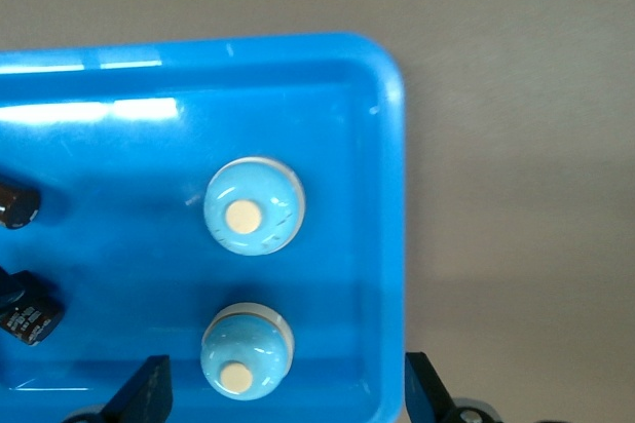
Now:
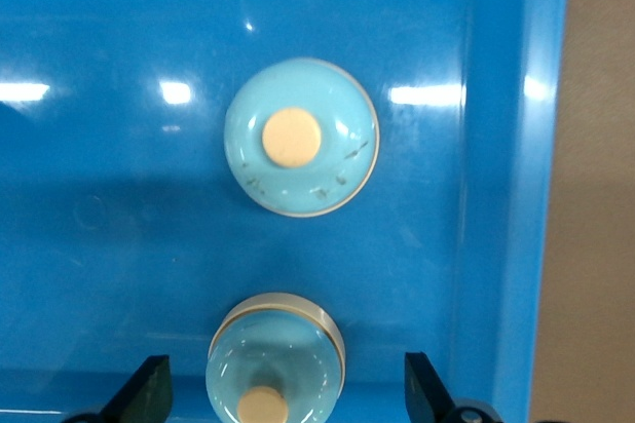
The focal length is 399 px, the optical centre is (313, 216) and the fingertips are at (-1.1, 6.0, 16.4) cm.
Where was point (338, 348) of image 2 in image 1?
[286, 337]
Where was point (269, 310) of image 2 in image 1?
[240, 314]
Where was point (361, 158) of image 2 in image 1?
[288, 223]
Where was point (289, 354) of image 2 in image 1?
[253, 343]
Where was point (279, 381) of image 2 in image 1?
[247, 360]
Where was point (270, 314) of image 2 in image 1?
[241, 317]
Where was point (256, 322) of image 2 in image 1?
[232, 323]
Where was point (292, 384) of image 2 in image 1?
[255, 361]
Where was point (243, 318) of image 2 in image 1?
[223, 320]
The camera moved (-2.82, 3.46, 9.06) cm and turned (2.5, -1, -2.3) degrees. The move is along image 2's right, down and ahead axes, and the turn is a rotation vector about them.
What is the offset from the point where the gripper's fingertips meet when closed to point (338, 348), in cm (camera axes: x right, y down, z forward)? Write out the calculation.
Same point in image 1: (286, 337)
Lens distortion: small
Corrected for the turn = (286, 337) rotated by (-2.5, 1, 2.3) degrees = (287, 355)
Parallax in x = 287 − 338 = -51 px
Pixels from centre = 287 − 313 = -26 px
Depth = (focal length × move right − pixels from centre × move ahead) / parallax = (399 × (-2.82) − (-26) × 9.06) / (-51) = (-1125.18 − (-235.56)) / (-51) = -889.62 / (-51) = 17.4 cm
Right of the camera = (x − centre x) × depth / focal length = (338 − 313) × 17.4 / 399 = 1.1 cm
Down from the camera = (y − centre y) × depth / focal length = (348 − 216) × 17.4 / 399 = 5.8 cm
From the fingertips = (right, down, depth) − fingertips = (1.1, 5.8, 17.4) − (-1.1, 6.0, 16.4) = (2.2, -0.2, 1.0) cm
Between the fingers? maybe
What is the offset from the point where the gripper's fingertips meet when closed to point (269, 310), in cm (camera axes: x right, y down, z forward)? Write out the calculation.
Same point in image 1: (240, 314)
Lens distortion: small
Corrected for the turn = (240, 314) rotated by (-2.5, 1, 2.3) degrees = (242, 329)
Parallax in x = 242 − 269 = -27 px
Pixels from centre = 242 − 313 = -71 px
Depth = (focal length × move right − pixels from centre × move ahead) / parallax = (399 × (-2.82) − (-71) × 9.06) / (-27) = (-1125.18 − (-643.26)) / (-27) = -481.92 / (-27) = 17.8 cm
Right of the camera = (x − centre x) × depth / focal length = (269 − 313) × 17.8 / 399 = -2.0 cm
Down from the camera = (y − centre y) × depth / focal length = (310 − 216) × 17.8 / 399 = 4.2 cm
From the fingertips = (right, down, depth) − fingertips = (-2.0, 4.2, 17.8) − (-1.1, 6.0, 16.4) = (-0.9, -1.8, 1.4) cm
Between the fingers? no
